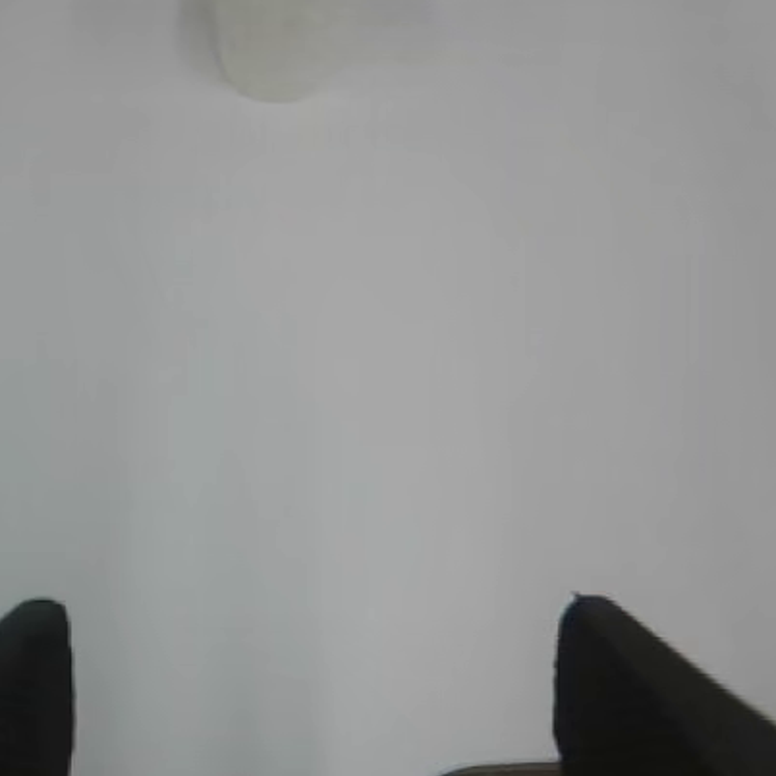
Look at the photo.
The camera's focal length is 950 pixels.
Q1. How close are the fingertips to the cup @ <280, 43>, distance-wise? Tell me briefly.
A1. Straight-line range from the fingertips to the cup @ <280, 43>: 35.9 centimeters.

